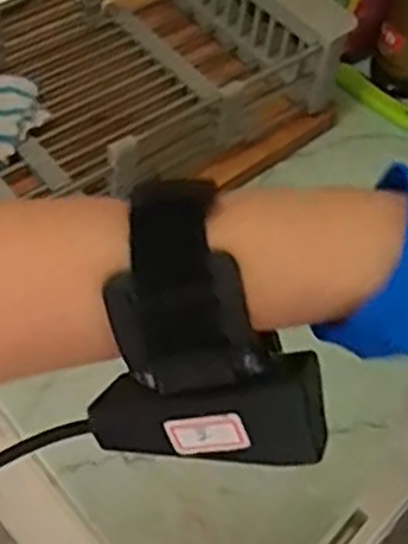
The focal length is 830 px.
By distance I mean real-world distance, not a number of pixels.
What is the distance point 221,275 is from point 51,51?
0.596m

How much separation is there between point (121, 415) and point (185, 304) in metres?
0.066

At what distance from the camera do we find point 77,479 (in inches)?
22.58

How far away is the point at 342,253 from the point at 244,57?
1.962 ft

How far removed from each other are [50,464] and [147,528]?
80 mm

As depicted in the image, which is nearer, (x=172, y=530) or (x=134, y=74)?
(x=172, y=530)

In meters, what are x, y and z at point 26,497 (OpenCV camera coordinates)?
(-0.238, 0.303, 1.100)

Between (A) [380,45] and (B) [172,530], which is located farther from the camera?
(A) [380,45]

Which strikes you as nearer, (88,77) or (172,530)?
(172,530)

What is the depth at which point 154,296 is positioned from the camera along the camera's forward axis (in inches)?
8.26

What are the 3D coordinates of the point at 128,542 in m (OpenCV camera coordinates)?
(-0.051, 0.182, 0.557)

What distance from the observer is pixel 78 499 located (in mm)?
569

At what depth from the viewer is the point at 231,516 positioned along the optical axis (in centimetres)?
56.1

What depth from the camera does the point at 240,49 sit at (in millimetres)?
771

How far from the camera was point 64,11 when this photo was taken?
0.728m

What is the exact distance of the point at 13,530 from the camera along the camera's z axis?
3.602ft

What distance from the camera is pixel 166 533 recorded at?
562mm

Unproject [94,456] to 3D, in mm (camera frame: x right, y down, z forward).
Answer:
(-77, 129, 576)

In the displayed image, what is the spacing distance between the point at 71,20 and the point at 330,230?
59.4cm

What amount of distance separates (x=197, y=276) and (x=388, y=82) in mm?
667

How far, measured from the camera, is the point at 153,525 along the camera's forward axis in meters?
0.565
